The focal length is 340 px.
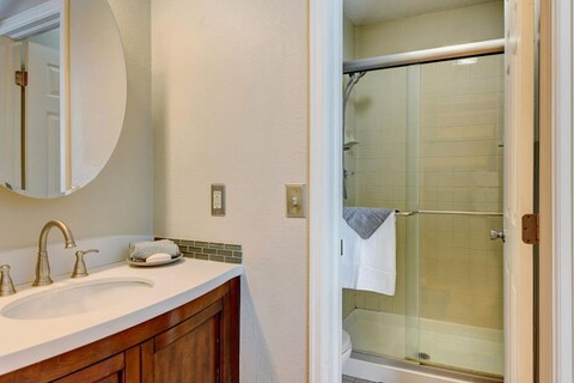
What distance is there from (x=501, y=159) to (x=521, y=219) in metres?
1.46

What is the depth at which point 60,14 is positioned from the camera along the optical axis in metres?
1.25

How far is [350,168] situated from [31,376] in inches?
84.8

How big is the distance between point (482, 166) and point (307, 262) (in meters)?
1.73

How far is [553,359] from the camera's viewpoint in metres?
0.82

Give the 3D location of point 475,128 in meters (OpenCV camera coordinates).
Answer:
(1.35, -0.45, 2.26)

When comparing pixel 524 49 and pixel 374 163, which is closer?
pixel 524 49

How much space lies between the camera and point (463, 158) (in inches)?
91.0

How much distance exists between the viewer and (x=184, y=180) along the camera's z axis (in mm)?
1497

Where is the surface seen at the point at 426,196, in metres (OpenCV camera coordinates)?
(1.05, 0.04, 2.43)

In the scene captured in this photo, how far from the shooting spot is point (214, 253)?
1.41 m

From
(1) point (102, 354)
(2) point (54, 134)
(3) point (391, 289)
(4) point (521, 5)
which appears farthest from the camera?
(3) point (391, 289)

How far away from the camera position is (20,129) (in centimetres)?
116

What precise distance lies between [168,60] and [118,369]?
1.20 m

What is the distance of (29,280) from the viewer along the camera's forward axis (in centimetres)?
118

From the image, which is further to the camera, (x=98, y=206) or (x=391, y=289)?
(x=391, y=289)

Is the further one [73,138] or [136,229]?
[136,229]

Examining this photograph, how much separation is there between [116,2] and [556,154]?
1649 mm

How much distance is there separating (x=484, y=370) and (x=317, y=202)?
1.53m

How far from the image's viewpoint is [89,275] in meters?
1.25

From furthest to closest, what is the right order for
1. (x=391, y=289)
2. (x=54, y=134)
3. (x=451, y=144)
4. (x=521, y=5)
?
1. (x=451, y=144)
2. (x=391, y=289)
3. (x=54, y=134)
4. (x=521, y=5)

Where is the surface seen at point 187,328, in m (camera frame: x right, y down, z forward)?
(-0.30, 0.42, 1.06)

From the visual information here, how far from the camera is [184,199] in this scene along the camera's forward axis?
4.92 ft
